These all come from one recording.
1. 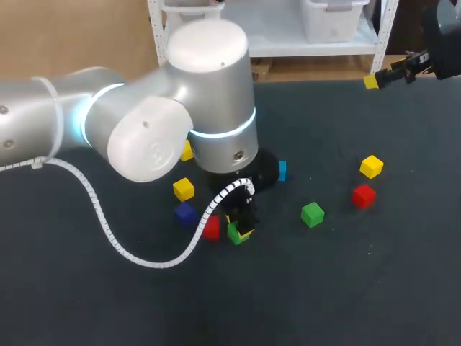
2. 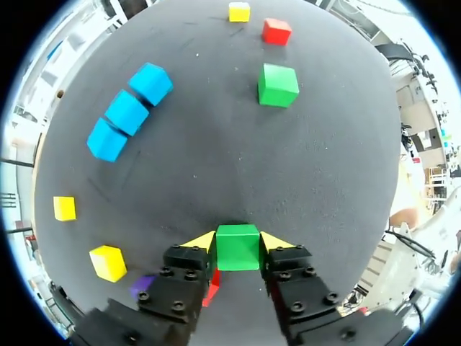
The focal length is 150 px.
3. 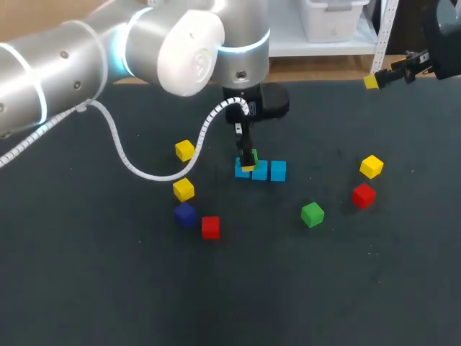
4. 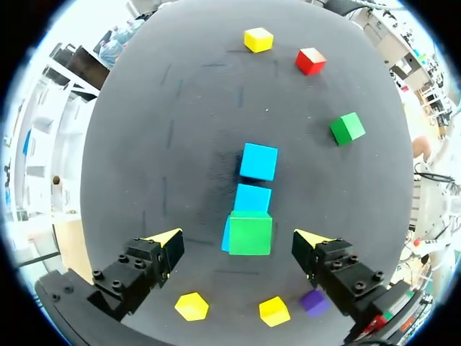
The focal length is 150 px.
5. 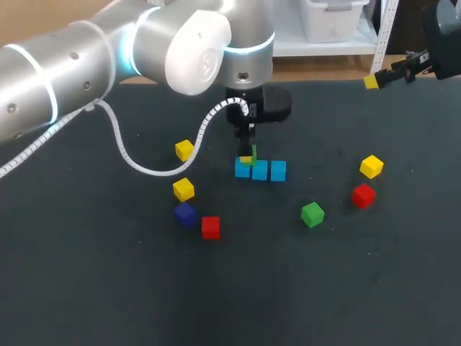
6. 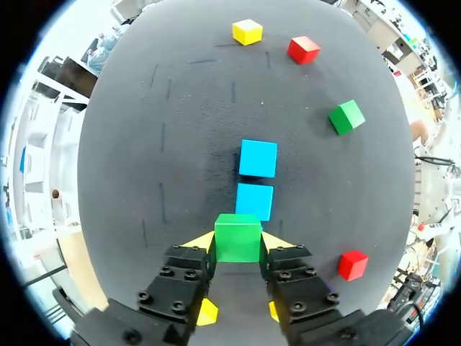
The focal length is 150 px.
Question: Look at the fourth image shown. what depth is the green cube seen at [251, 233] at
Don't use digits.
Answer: Ten centimetres.

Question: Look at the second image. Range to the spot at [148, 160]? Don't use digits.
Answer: Thirteen centimetres.

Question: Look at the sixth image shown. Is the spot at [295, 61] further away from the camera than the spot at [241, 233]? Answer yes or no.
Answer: Yes.

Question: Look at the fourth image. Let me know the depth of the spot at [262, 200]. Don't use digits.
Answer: Thirteen centimetres.

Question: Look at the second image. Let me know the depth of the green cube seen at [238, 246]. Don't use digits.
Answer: Ten centimetres.

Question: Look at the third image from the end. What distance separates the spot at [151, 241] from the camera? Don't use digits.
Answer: Seven centimetres.

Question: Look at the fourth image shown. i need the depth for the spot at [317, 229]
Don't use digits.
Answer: Sixteen centimetres.

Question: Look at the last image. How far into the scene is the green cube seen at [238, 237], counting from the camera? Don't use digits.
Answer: Ten centimetres.

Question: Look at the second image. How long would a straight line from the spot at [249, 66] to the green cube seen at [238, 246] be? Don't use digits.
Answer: Eighteen centimetres.

